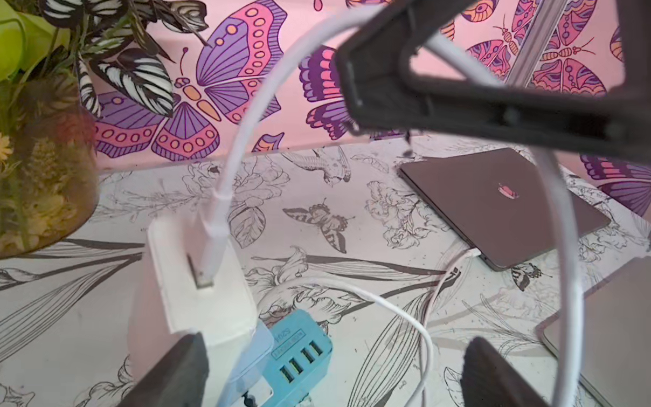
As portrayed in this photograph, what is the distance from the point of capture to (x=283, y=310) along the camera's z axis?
375mm

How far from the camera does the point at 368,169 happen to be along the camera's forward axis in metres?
0.590

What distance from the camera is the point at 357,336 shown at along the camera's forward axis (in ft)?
1.214

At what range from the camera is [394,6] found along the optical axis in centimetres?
6.3

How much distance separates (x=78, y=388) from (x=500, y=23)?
837 mm

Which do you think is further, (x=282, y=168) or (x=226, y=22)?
(x=282, y=168)

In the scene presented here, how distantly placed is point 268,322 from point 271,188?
190mm

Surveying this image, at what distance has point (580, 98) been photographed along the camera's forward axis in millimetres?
63

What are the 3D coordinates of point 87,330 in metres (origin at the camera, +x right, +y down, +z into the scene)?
(-0.198, 0.096, 0.325)

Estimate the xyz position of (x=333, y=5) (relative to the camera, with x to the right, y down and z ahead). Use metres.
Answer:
(0.011, -0.278, 0.510)

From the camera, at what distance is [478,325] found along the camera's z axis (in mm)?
407

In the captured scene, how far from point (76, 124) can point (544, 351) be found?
51.6 cm

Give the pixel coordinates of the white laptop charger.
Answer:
(194, 282)

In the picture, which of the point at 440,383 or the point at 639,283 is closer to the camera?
the point at 440,383

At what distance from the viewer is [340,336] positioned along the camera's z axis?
0.367 meters

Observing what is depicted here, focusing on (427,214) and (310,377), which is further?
(427,214)

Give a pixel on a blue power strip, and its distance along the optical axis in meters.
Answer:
(283, 371), 0.306 meters

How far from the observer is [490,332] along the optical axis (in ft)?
1.324

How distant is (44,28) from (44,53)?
0.065 feet
